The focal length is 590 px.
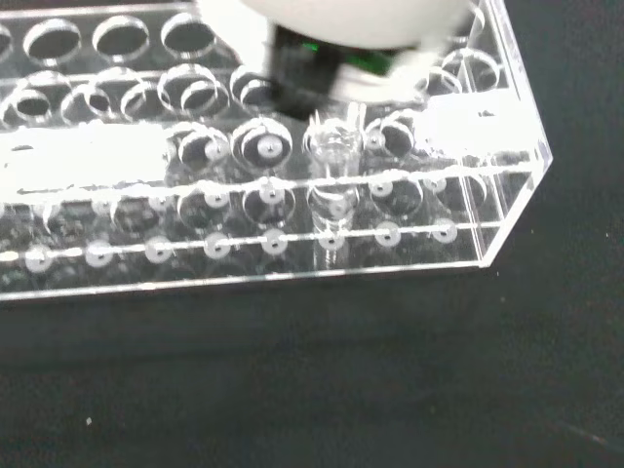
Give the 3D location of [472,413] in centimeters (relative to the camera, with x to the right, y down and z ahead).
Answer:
(6.0, 6.9, 23.0)

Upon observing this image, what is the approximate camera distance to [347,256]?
0.261 m

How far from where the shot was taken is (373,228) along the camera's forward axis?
26.7 centimetres

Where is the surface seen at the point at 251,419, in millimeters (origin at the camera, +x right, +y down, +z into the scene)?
(-24, 71, 228)

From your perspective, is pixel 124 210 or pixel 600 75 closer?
pixel 124 210

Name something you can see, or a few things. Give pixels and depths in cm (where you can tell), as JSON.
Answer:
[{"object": "rack", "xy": [244, 269], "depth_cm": 25.8}, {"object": "tube", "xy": [332, 150]}]

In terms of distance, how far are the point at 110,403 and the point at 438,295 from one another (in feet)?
0.454

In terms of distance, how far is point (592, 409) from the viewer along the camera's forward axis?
9.09 inches

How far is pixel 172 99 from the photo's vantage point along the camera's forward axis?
0.983 feet

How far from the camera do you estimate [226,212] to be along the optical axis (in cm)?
27.0

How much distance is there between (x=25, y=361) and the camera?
0.782 ft

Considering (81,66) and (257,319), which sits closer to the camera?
(257,319)

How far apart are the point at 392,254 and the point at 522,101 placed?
86mm

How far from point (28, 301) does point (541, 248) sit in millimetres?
221

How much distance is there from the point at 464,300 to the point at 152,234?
13.9 centimetres

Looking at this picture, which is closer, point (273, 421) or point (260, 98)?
point (273, 421)

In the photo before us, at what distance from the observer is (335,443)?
224mm

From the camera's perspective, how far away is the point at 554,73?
1.030 ft
